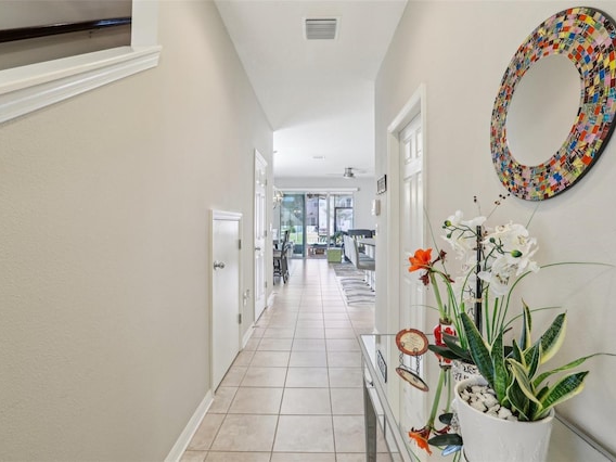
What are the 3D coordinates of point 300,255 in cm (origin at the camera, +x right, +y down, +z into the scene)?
(-25, 88, 1112)

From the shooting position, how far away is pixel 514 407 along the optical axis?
589mm

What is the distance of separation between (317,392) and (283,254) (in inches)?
172

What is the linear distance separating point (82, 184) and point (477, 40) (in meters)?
1.45

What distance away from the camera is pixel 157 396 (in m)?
1.44

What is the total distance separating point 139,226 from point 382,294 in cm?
220

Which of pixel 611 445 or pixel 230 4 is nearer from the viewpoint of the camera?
pixel 611 445

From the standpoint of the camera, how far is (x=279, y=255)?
6.68 metres

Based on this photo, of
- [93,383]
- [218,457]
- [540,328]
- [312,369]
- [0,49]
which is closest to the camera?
[540,328]

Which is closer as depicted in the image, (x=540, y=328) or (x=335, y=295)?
(x=540, y=328)

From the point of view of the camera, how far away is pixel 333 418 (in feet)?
6.61

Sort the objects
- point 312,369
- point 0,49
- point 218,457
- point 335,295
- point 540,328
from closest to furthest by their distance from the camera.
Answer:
point 540,328 < point 0,49 < point 218,457 < point 312,369 < point 335,295

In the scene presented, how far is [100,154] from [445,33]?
156 centimetres

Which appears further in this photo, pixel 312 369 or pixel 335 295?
pixel 335 295

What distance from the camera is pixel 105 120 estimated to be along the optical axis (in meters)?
1.07

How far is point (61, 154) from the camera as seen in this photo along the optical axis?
89cm

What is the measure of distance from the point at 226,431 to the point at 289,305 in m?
2.93

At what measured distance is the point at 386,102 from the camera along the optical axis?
2758 mm

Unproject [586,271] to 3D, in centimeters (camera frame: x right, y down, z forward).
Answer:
(59, 9, 66)

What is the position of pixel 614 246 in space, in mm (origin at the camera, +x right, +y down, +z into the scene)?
(590, 30, 597)

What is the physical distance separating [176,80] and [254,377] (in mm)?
2205

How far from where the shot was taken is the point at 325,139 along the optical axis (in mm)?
5828

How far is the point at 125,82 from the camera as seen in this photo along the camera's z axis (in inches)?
46.6
